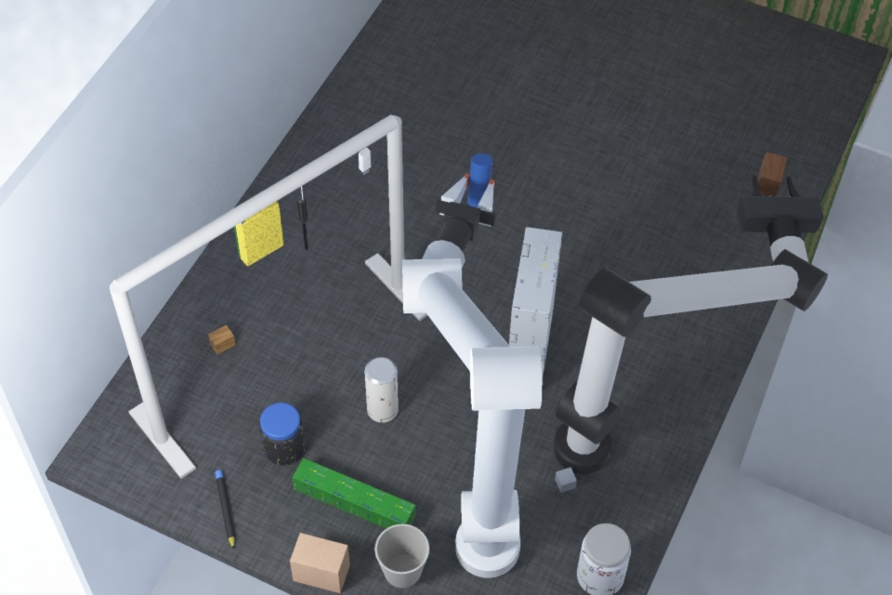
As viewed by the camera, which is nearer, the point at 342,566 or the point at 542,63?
the point at 342,566

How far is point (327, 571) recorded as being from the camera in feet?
7.92

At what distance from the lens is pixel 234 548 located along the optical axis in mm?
2516

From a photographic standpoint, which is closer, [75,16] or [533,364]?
[533,364]

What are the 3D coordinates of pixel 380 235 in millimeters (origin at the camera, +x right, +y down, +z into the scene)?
(-121, -114, 2872)

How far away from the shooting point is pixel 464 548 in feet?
8.14

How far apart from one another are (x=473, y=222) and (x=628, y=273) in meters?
0.55

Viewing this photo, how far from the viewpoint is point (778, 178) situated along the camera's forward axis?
8.675 feet

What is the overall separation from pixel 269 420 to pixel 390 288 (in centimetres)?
38.7

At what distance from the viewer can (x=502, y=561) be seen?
2470mm

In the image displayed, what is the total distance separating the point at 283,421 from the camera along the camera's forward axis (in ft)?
8.31

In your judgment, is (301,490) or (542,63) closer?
(301,490)

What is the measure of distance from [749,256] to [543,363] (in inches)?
19.78

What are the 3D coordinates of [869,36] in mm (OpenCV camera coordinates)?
(857, -528, 3148)

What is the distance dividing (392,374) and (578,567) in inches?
17.01

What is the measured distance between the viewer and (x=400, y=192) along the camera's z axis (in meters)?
2.56

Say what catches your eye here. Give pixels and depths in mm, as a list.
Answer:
- jar (604, 560): 2378 mm

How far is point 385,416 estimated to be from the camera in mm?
2626
